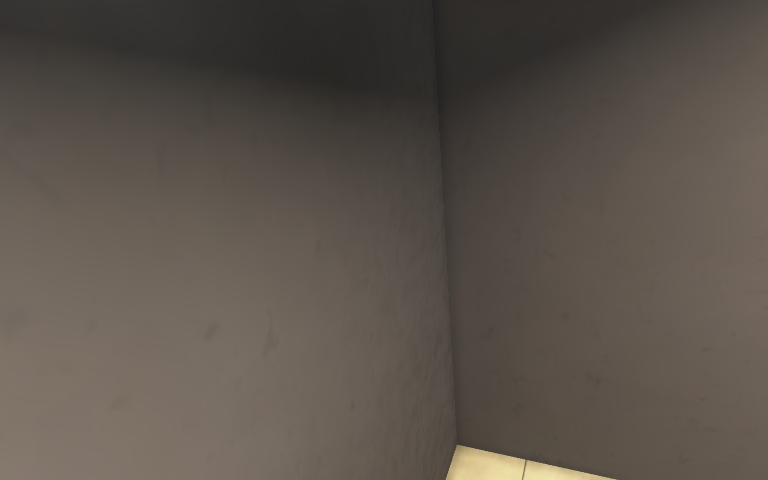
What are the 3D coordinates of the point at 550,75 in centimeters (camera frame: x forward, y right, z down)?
(138.9, 39.9, -39.4)

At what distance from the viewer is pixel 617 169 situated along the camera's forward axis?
4.730ft

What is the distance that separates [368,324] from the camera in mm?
1201

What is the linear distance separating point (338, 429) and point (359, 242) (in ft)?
1.176

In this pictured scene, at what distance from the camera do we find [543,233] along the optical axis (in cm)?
159.8

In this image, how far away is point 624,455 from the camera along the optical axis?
1.882 meters

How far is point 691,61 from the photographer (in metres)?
1.270

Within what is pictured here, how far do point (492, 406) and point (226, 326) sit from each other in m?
1.443

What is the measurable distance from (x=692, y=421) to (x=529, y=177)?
90.5cm

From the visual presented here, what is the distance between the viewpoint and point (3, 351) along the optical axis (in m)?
0.464

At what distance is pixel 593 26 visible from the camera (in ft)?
4.281

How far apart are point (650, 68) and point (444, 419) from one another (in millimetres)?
1221

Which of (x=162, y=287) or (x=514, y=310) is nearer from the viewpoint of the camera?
(x=162, y=287)

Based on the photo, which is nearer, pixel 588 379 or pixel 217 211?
pixel 217 211

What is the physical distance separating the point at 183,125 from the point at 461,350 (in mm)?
1447

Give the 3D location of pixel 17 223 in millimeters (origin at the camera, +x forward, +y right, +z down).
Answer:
(465, -294, -13)

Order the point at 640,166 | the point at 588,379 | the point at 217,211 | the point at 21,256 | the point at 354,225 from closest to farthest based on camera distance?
the point at 21,256
the point at 217,211
the point at 354,225
the point at 640,166
the point at 588,379

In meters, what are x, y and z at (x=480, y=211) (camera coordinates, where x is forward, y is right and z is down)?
(1.634, 0.272, -0.080)

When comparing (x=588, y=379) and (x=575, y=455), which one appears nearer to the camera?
(x=588, y=379)

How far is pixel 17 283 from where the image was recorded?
18.49 inches

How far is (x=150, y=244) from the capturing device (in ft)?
1.980

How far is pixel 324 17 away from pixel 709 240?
111.0 centimetres

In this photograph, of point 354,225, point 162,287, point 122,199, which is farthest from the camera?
point 354,225
